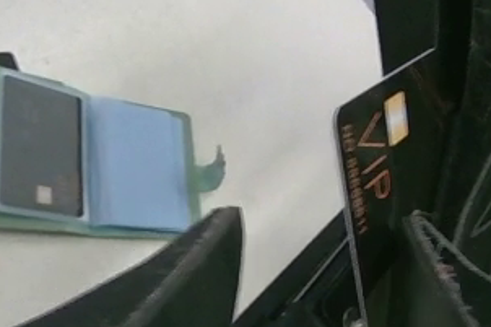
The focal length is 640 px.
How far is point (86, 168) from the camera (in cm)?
41.0
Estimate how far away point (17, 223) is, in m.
0.363
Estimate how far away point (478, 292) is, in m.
0.096
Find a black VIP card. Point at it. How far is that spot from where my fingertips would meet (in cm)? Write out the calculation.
Where the fingertips would meet: at (318, 227), depth ≈ 14.9 cm
Black VIP card: at (41, 117), depth ≈ 39.8 cm
Forward = object depth - fingertip depth = 39.8 - 14.9 = 24.9 cm
Right of the fingertips ≈ -18.1 cm
Down from the fingertips ≈ -3.9 cm
Distance = √(forward² + right² + down²) = √(24.9² + (-18.1)² + (-3.9)²) = 31.0 cm
